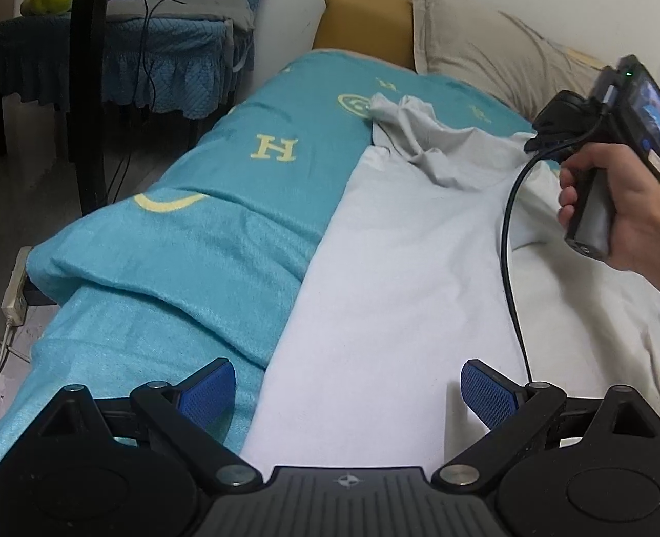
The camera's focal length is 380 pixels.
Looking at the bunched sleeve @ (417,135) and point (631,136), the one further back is the bunched sleeve @ (417,135).
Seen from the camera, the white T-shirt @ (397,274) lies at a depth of 23 centimetres.
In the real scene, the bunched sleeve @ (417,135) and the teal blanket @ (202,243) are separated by 27 centimetres, point to point.
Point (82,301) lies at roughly 19 centimetres from the camera.
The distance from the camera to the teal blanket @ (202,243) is 22 centimetres.
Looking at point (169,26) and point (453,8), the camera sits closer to point (169,26).
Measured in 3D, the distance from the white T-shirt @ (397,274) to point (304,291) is 6 centimetres.
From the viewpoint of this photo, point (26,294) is 54 centimetres away.
